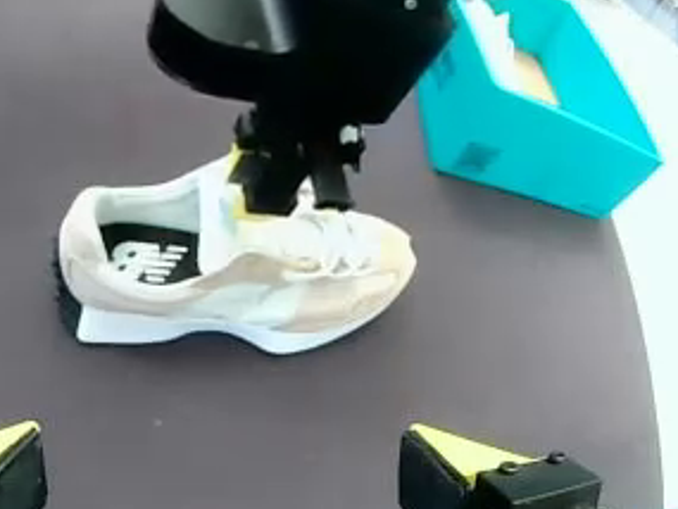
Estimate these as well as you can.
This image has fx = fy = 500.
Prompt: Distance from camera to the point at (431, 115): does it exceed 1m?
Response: no

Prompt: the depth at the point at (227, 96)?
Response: It's roughly 19.2cm from the lens.

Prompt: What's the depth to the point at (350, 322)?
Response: Approximately 40.0cm.

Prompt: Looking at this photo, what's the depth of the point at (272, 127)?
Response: Looks like 22.8cm.

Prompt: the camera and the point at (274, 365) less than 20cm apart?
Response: no

